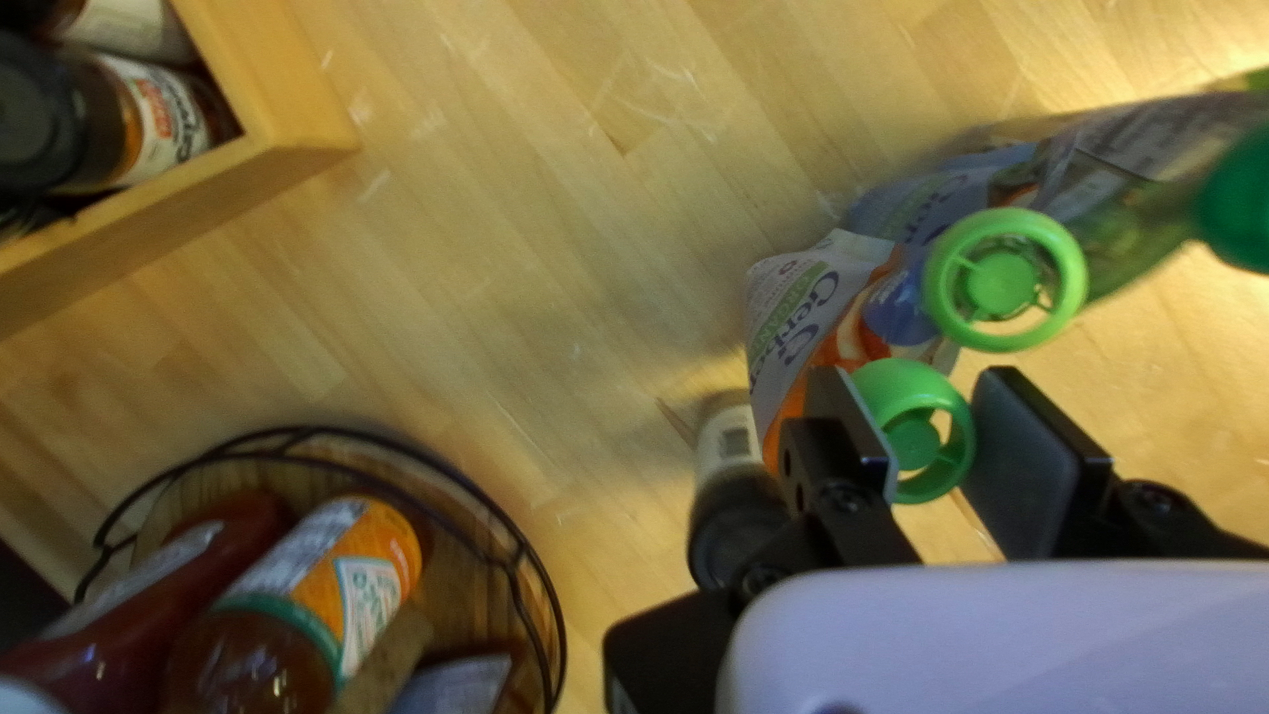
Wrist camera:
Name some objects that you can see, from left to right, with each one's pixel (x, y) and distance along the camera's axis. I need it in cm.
1. black spice jar: [72, 121], 19.3 cm
2. orange labeled sauce bottle: [108, 654], 23.1 cm
3. orange labeled sauce bottle: [284, 638], 23.2 cm
4. wooden box: [295, 125], 25.7 cm
5. round wire-rimmed wooden tray: [484, 586], 33.5 cm
6. green capped bottle: [1132, 184], 19.5 cm

